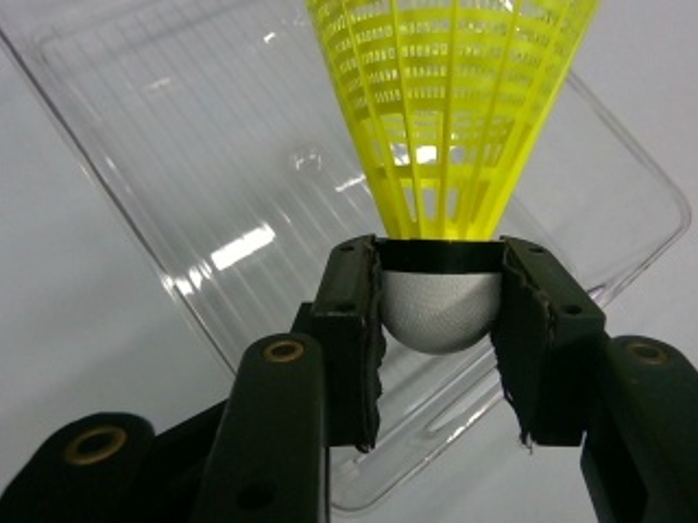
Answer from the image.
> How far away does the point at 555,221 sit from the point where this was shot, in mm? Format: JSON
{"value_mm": 238}
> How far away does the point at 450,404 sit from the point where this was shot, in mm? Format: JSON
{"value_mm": 205}
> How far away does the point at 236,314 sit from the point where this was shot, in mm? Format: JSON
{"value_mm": 210}
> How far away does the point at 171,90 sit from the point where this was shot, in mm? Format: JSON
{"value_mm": 242}
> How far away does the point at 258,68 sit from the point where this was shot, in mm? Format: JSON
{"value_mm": 250}
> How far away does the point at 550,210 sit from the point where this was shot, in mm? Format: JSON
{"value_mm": 240}
